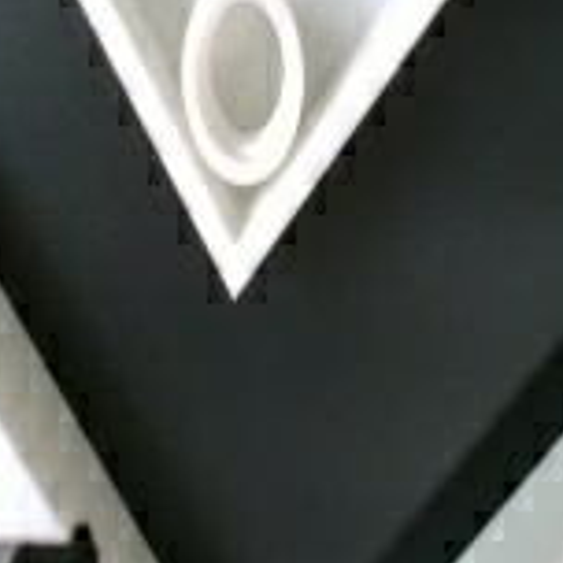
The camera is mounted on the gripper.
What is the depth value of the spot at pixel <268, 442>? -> 19.0 centimeters
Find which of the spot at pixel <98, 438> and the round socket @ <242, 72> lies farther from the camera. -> The spot at pixel <98, 438>
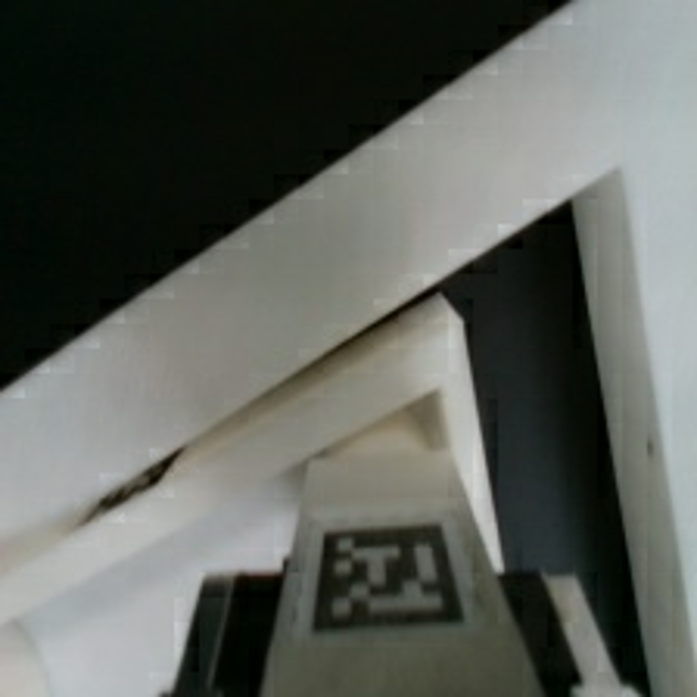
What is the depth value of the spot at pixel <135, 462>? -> 11.0 centimeters
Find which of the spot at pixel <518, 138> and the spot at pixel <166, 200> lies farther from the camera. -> The spot at pixel <166, 200>
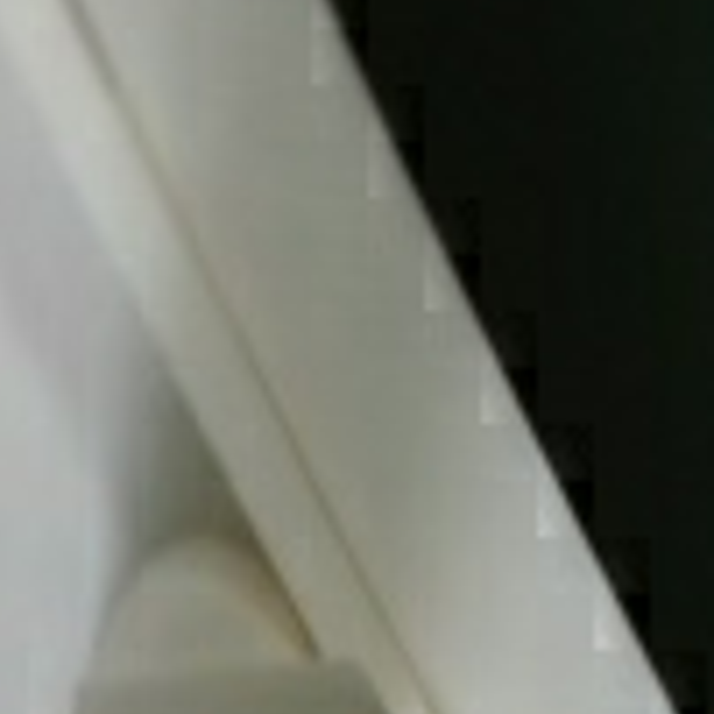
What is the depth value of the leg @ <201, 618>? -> 14.9 centimeters
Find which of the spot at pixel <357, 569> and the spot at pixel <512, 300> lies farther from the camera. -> The spot at pixel <512, 300>
